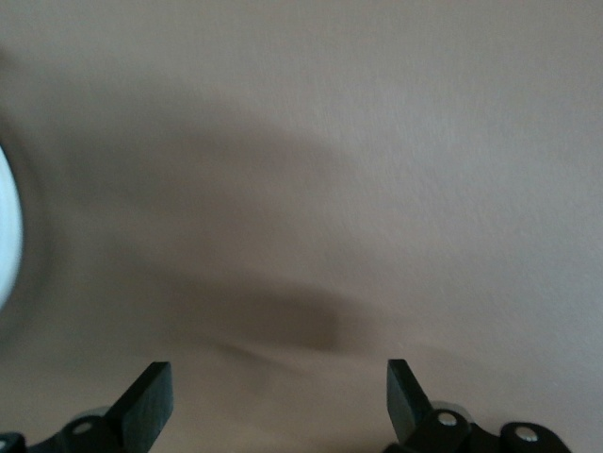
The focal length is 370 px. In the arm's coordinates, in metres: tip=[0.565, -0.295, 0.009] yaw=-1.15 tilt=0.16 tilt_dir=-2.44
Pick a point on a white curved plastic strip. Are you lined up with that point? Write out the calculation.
White curved plastic strip: at (11, 222)
Where the gripper would land: (281, 350)
Offset right in the picture ≈ -0.109 m
Offset up in the picture ≈ 0.070 m
Picture right, in the arm's axes = (cos(yaw), sin(yaw)) = (cos(-1.15), sin(-1.15)) = (0.408, -0.913)
Picture up, in the arm's axes = (-sin(yaw), cos(yaw)) = (0.913, 0.408)
Move = offset right * picture right + offset up * picture up = -0.109 * (0.408, -0.913) + 0.070 * (0.913, 0.408) = (0.019, 0.128) m
New position = tip + move = (0.565, -0.295) + (0.019, 0.128) = (0.584, -0.167) m
Distance to move = sqrt(0.019^2 + 0.128^2) = 0.129 m
Lined up (within 0.02 m)? 0.129 >= 0.02, so no
